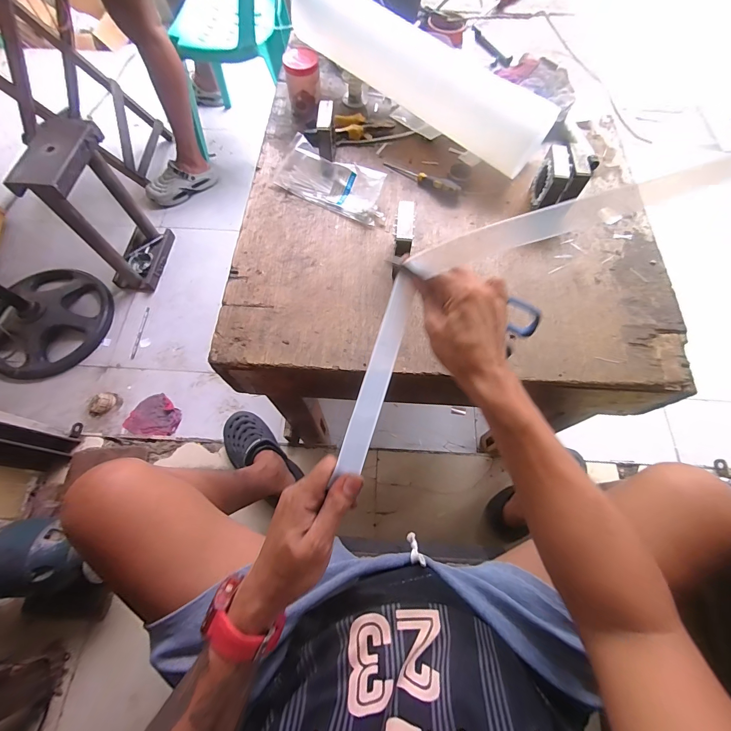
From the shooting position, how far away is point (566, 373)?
1.475ft

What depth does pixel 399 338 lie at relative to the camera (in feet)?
1.187

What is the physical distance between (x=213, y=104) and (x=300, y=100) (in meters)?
1.403

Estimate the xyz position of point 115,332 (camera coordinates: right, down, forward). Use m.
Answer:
(-0.891, -0.117, 1.243)

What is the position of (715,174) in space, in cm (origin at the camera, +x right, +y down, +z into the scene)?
(150.6, -82.2, 149.7)

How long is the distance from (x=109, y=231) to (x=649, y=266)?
1.711 metres

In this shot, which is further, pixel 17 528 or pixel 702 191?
pixel 702 191

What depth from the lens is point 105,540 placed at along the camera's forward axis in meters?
0.363

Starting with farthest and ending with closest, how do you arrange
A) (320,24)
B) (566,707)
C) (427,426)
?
(427,426), (320,24), (566,707)

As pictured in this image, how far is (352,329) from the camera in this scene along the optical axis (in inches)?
18.75

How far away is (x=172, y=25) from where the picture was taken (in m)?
1.180

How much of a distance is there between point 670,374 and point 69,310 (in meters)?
1.650

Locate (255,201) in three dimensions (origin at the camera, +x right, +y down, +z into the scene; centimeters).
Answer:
(-18.1, -27.1, 57.4)

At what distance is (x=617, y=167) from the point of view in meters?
0.606

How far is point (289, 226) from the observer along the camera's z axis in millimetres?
549

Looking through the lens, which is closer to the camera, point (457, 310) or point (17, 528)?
point (457, 310)

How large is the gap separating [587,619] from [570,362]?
0.939 ft

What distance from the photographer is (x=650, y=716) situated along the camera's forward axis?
0.223 m

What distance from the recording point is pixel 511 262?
52.5cm

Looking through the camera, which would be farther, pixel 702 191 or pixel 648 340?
pixel 702 191

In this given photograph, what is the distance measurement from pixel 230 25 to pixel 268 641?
71.87 inches

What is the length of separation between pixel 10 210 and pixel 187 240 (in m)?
0.741

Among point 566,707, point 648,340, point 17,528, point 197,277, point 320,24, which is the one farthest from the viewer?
point 197,277
